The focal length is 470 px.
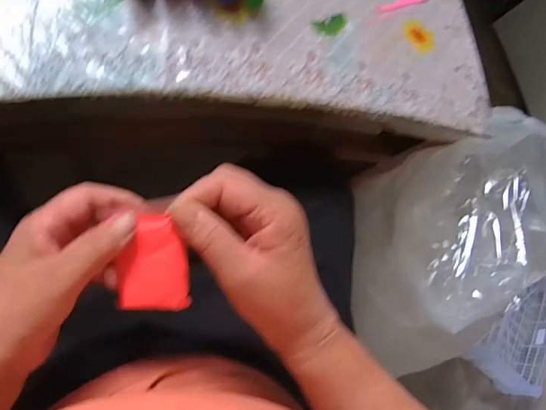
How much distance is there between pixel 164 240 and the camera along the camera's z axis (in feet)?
0.903

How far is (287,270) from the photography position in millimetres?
273

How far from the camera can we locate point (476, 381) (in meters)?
1.297

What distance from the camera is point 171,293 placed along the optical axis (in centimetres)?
27.6

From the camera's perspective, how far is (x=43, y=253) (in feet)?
0.798

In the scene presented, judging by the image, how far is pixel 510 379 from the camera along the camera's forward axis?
1.308 metres

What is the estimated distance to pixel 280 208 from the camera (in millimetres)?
279

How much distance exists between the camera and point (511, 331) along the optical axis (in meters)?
1.390

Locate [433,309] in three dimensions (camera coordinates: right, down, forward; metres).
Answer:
(0.258, 0.149, 0.691)

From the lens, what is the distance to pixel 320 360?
283 mm
